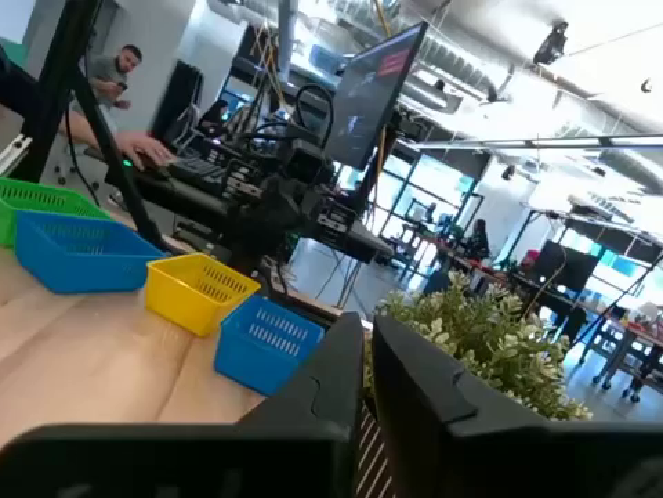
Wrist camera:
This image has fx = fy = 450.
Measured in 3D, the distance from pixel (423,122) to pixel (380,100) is 354.1 cm.
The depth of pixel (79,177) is 81.1 cm.
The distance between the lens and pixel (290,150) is 62.3 cm.
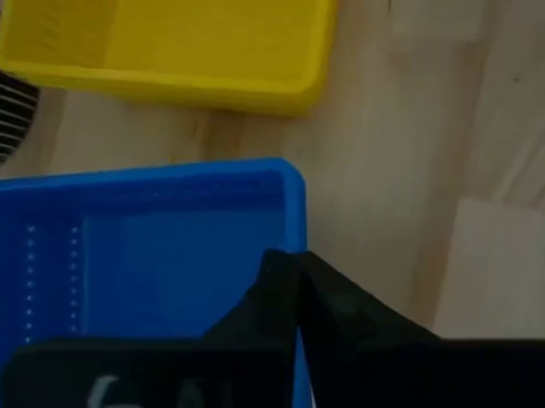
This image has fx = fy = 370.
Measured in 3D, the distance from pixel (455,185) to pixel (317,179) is 7.3 cm.
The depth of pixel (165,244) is 21.1 cm.
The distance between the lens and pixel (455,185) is 19.4 cm.
